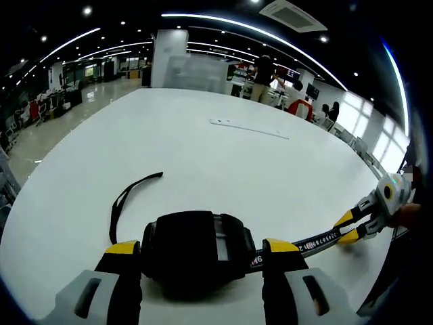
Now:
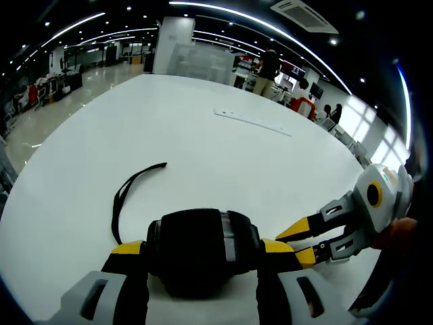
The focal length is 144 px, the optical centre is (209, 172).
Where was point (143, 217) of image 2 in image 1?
[141, 224]
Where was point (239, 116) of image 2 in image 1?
[236, 124]
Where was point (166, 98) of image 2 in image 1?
[164, 110]
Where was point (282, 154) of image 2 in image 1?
[281, 157]
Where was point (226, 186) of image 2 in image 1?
[223, 192]
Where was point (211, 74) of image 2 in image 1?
[208, 84]
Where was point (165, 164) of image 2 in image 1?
[161, 173]
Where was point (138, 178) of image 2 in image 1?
[134, 188]
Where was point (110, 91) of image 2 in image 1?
[109, 105]
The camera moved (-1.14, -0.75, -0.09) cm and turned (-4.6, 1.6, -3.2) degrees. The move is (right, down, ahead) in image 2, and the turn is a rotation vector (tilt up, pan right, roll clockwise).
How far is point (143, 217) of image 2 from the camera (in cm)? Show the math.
Match in image 1: (141, 224)
Lens distortion: too large to triangulate
Depth ≈ 15.2 cm
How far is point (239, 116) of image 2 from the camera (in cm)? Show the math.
Match in image 1: (236, 124)
Lens distortion: small
Without the rotation = (236, 124) rotated by (4.6, -1.6, 3.2) degrees = (236, 113)
Disparity in x = 236 - 239 = -3 px, too small to triangulate
Depth ≈ 40.0 cm
